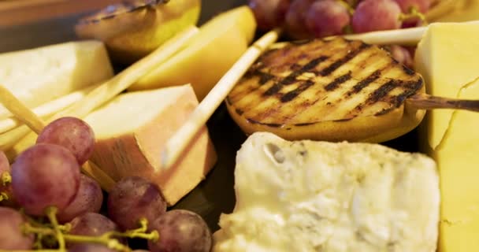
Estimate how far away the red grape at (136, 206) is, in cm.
25.1
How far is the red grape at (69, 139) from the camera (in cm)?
25.0
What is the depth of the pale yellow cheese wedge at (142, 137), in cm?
28.1
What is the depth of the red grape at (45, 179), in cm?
21.9
